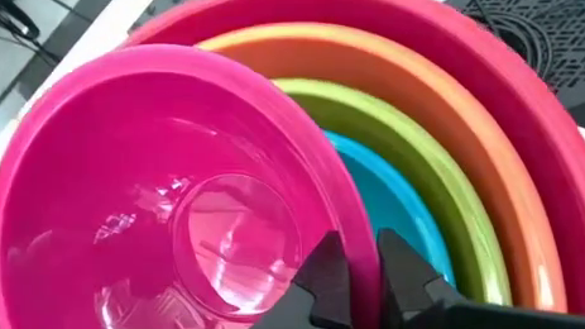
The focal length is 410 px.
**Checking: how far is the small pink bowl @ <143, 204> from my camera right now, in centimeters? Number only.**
14.9

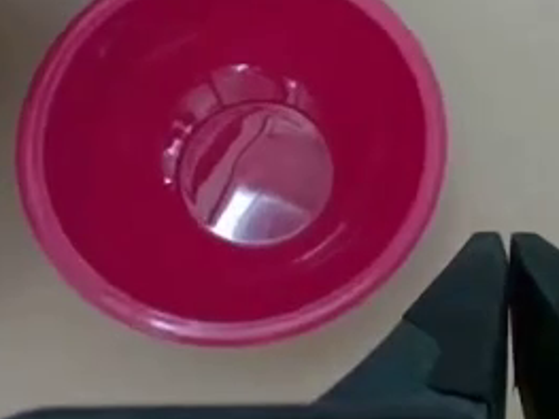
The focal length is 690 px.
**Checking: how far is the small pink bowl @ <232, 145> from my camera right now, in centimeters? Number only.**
24.3

